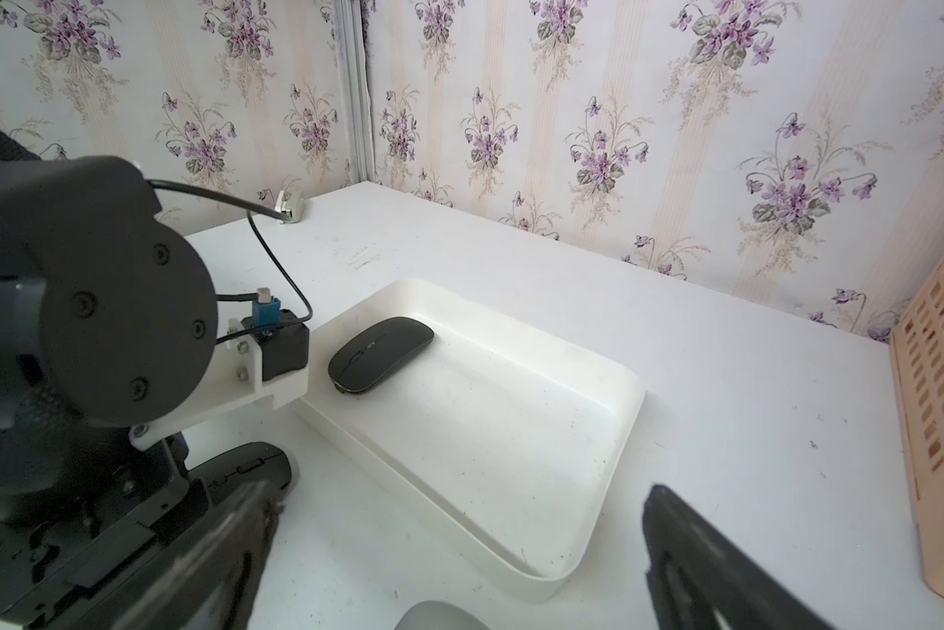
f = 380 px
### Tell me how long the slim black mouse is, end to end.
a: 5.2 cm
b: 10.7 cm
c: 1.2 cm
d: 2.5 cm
b

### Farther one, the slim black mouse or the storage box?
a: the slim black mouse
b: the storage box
a

